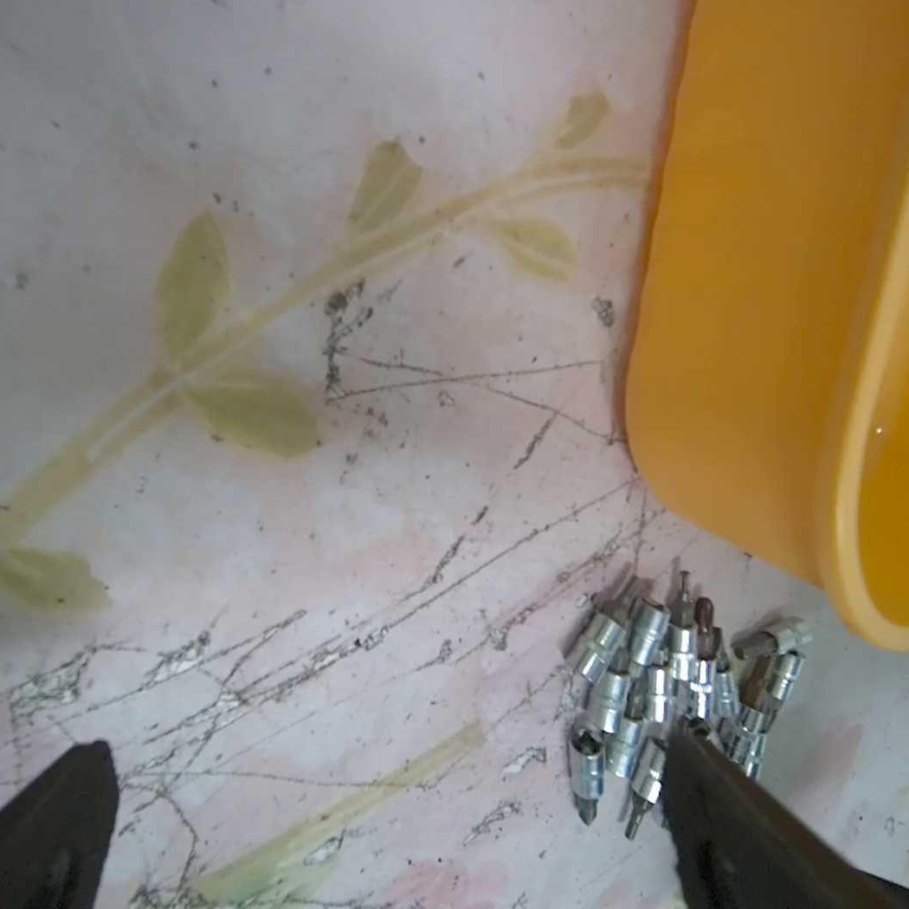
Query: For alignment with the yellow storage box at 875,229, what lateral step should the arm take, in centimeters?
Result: right 8.3 cm
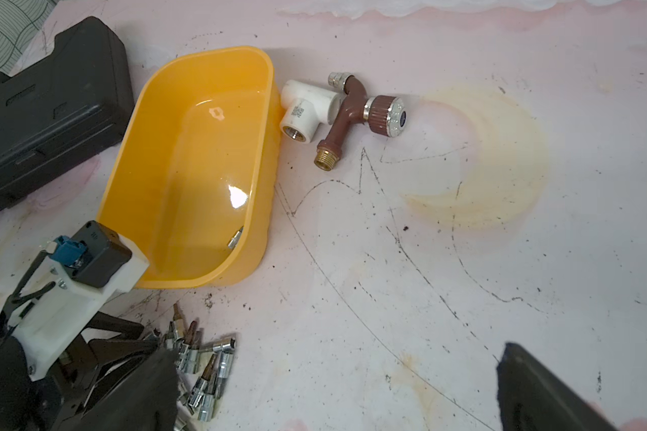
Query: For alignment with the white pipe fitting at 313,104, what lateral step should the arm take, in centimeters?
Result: left 2.5 cm
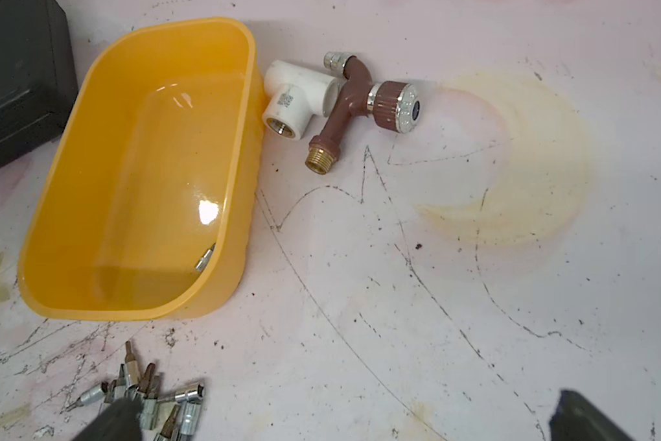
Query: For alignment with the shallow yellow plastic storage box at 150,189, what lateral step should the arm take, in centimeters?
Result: left 17.8 cm
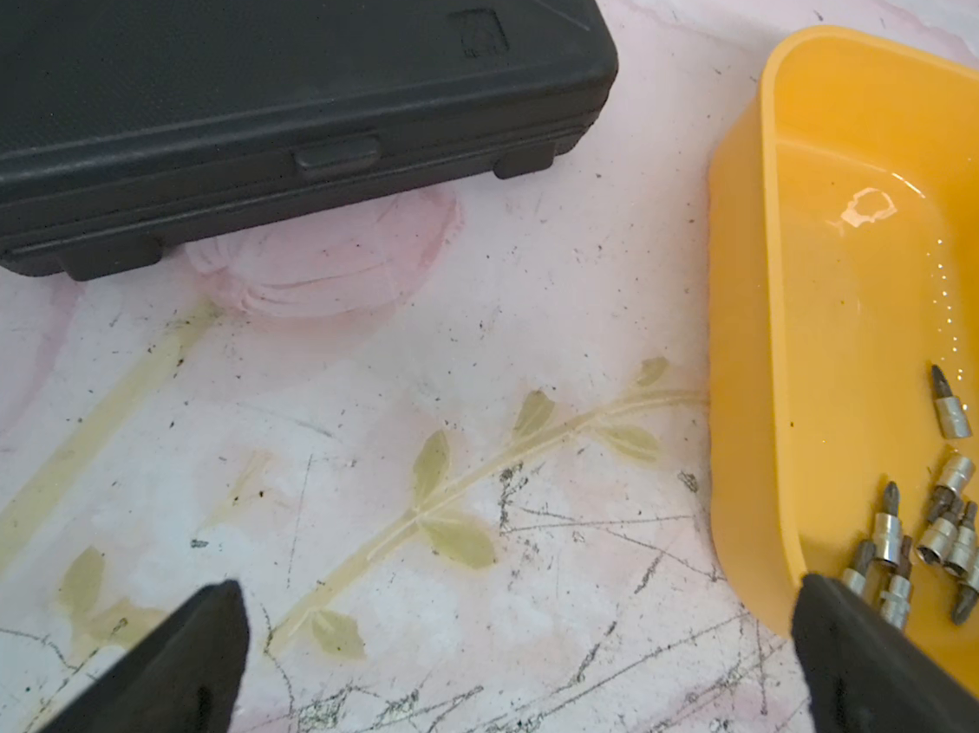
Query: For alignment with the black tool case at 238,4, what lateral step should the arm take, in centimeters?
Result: left 9.2 cm
